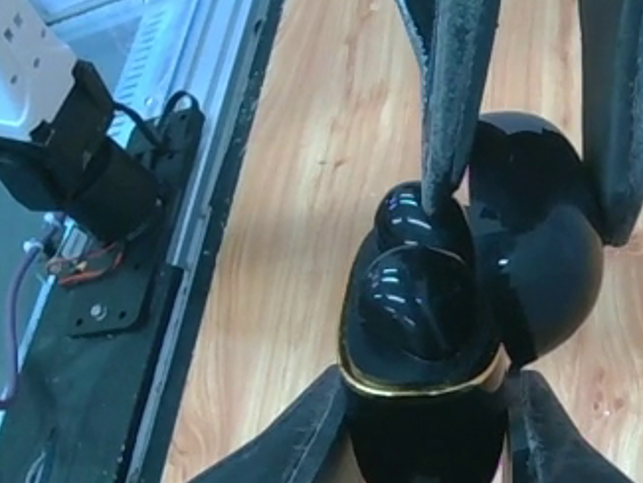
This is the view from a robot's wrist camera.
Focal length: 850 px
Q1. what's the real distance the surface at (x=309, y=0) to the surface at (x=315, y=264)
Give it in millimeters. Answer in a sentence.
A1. From the surface at (x=309, y=0) to the surface at (x=315, y=264) it is 278mm.

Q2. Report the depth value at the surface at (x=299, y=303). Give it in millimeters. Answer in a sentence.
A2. The range from the camera to the surface at (x=299, y=303) is 546mm.

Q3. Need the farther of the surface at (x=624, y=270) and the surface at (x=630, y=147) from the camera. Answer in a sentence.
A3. Between the surface at (x=630, y=147) and the surface at (x=624, y=270), the one that lies farther from the camera is the surface at (x=624, y=270).

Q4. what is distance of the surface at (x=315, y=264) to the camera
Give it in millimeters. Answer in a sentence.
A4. The z-distance from the camera to the surface at (x=315, y=264) is 557mm.

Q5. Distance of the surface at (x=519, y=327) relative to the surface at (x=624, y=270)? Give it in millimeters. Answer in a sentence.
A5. The direct distance between the surface at (x=624, y=270) and the surface at (x=519, y=327) works out to 356mm.

